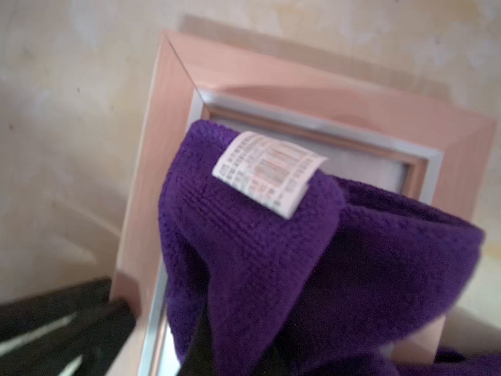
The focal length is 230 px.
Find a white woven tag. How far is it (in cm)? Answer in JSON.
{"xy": [268, 174], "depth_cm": 6.5}
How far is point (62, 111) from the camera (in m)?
0.113
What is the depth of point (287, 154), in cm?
6.7
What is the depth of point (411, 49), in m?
0.113
